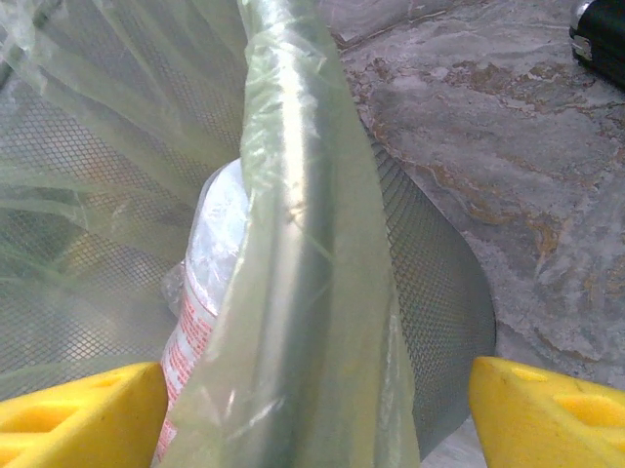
[request] gripper to the bottle at (218,229) move?? left right up down fwd back
(in centimetres)
[reply] 2.5 centimeters left / 3.1 centimeters up / 1.9 centimeters forward.
[request] From the tips of the fingers, how far forward along the approach axis is the black box at (598,19) (centimetres)?
[reply] About 20.3 centimeters.
[request] tool tip to the bin at (181,82), distance please
(in centimetres)
[reply] About 17.1 centimeters.
[request] Compute the x-y correction (end-effector frame, no approach) needed to point the gripper at the black box at (598,19). (in centimetres)
[reply] 17.9 centimeters right / 9.3 centimeters up.
